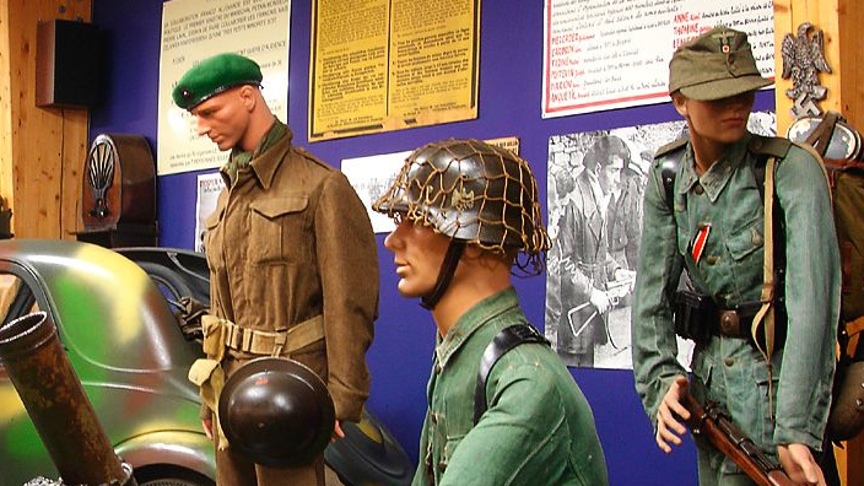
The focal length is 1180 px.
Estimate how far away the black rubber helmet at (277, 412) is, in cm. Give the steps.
Endpoints: (217, 412), (334, 412)
Physical size ≈ 28.3 cm
Apparent size = 334 - 217 = 117 px
Depth = focal length × physical size / apparent size = 1180 × 28.3 / 117 = 285.4 cm
